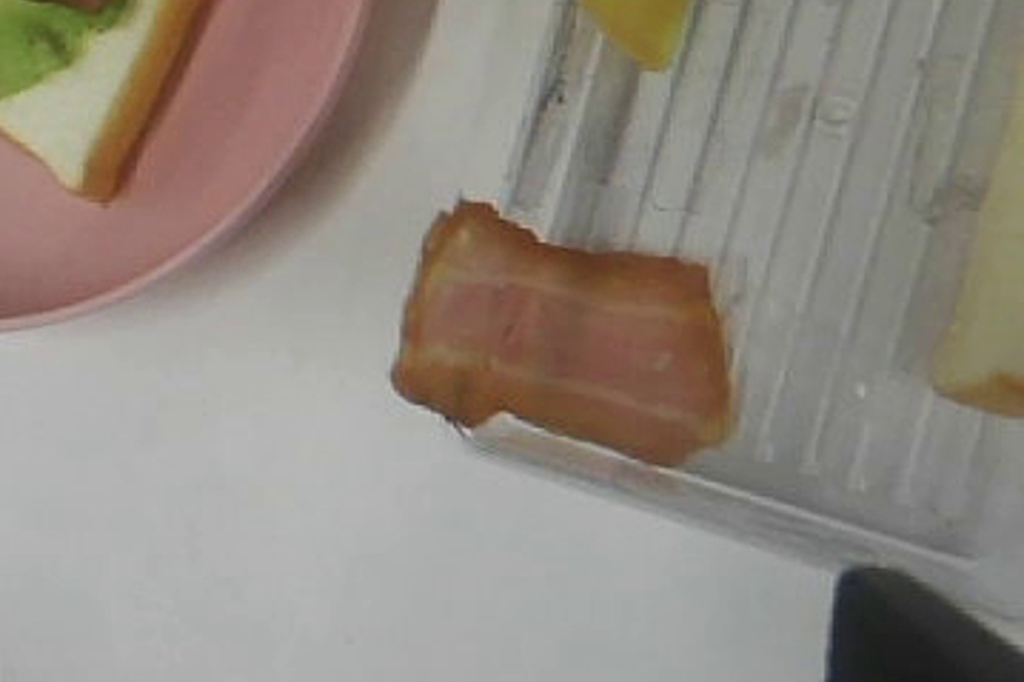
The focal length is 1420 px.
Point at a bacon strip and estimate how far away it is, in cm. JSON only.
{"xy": [591, 343], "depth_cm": 34.6}
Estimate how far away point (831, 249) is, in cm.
34.4
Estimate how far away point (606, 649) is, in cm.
34.8
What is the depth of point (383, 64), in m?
0.367
